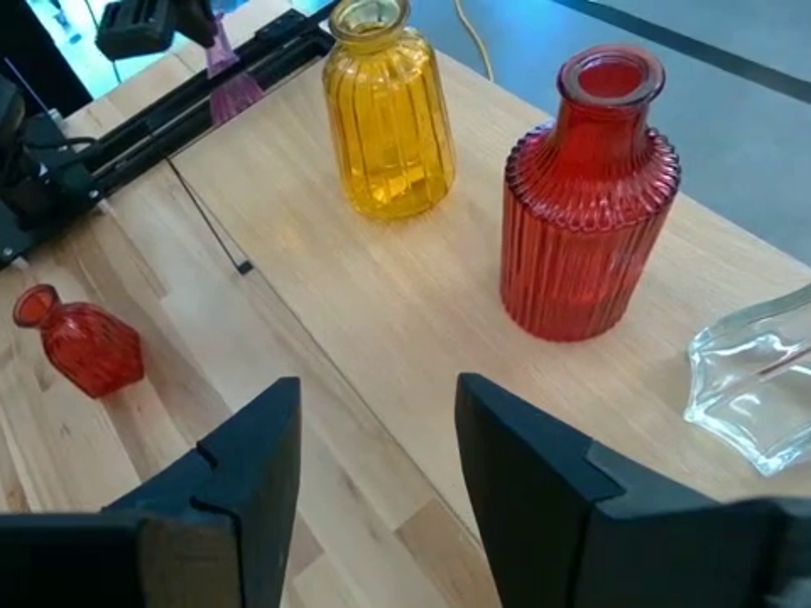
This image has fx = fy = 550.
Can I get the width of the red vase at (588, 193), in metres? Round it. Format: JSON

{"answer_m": 0.06}

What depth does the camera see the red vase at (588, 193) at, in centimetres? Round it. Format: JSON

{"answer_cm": 19}

